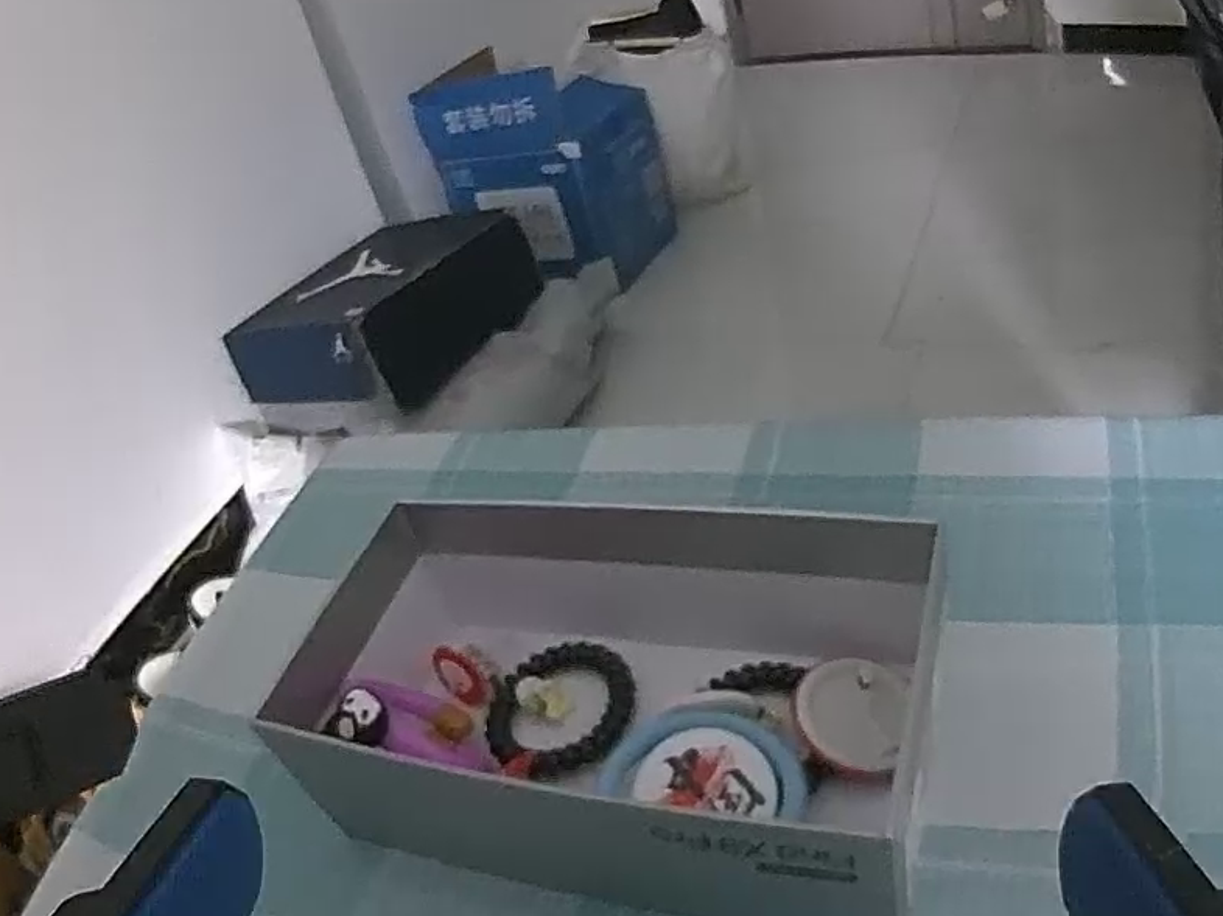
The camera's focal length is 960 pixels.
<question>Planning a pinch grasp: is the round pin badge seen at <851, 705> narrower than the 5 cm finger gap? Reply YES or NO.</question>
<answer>YES.</answer>
